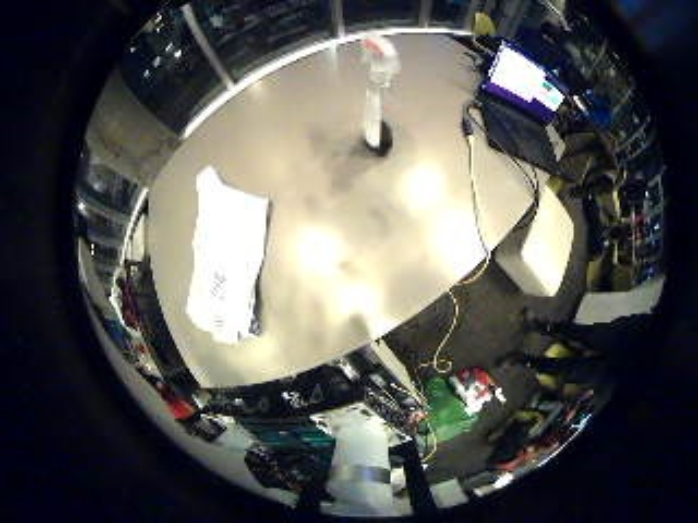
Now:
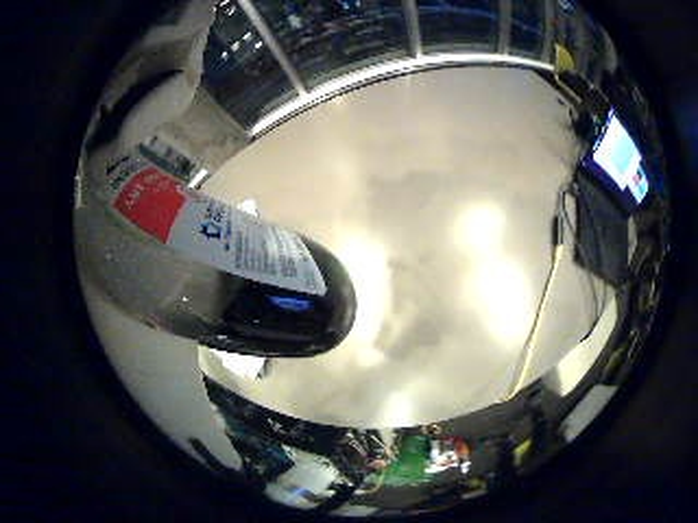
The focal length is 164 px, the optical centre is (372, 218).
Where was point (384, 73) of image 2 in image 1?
[309, 54]
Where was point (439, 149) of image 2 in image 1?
[364, 92]
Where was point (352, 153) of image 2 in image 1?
[296, 106]
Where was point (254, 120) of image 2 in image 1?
[183, 125]
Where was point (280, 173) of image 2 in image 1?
[232, 138]
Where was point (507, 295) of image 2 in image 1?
[438, 169]
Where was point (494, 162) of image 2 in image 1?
[406, 95]
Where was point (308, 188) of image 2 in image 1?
[262, 138]
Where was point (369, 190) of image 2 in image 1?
[315, 125]
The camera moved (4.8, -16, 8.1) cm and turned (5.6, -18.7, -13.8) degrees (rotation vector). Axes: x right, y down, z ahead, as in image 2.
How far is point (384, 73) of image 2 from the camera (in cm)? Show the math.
Match in image 1: (309, 54)
Lens distortion: too large to triangulate
Depth by eye ~ 116.8 cm
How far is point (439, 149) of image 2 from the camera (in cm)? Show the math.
Match in image 1: (364, 92)
Lens distortion: too large to triangulate
Depth by eye ~ 34.8 cm
